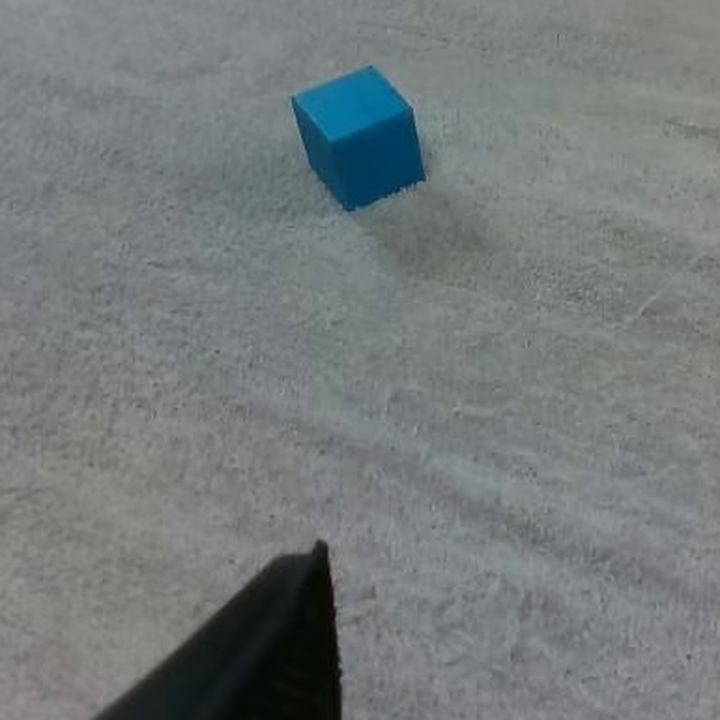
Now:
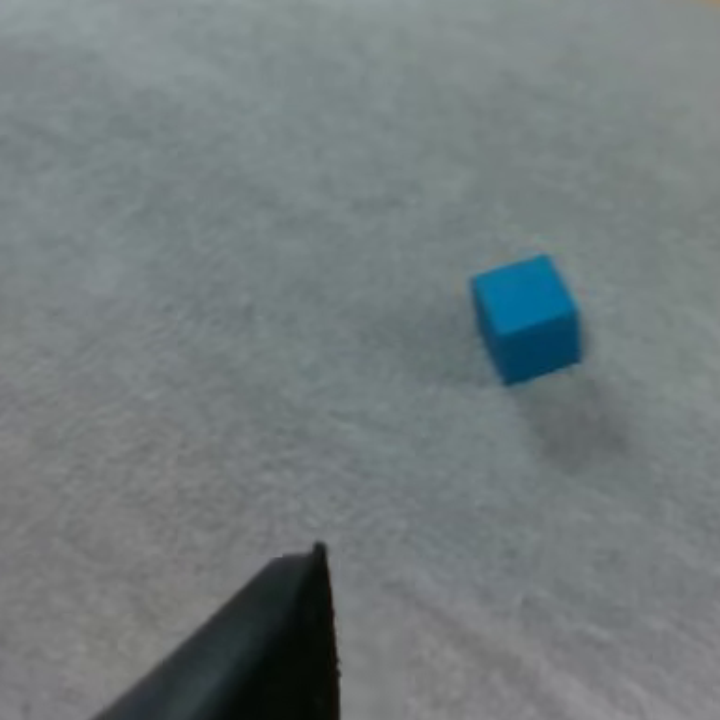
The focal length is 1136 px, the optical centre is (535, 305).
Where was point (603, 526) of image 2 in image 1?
[469, 316]
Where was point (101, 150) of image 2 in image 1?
out of view
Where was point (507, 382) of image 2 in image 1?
[349, 208]
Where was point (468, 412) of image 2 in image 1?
[309, 240]
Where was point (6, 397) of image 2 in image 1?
out of view
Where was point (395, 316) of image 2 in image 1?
[217, 168]
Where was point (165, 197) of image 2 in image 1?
out of view
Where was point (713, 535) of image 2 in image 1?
[587, 305]
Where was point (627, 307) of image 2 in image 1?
[468, 124]
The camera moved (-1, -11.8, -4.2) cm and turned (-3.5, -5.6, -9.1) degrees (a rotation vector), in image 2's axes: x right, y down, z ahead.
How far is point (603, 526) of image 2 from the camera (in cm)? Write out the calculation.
Match in image 1: (469, 316)
Lens distortion: small
Without the rotation = (469, 316) rotated by (3.5, 5.6, 9.1) degrees = (584, 245)
Shift in y = 245 − 526 = -281 px
Pixels from centre = 245 − 305 = -60 px
Depth = (focal length × move down − pixels from centre × move ahead) ÷ shift = (1136 × (-11.8) − (-60) × (-4.2)) ÷ (-281) = (-13404.8 − 252) ÷ (-281) = -13656.8 ÷ (-281) = 48.6 cm
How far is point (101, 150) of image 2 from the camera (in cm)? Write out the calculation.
Match in image 1: out of view, so can't triangulate
Depth by eye ≈ 66.1 cm
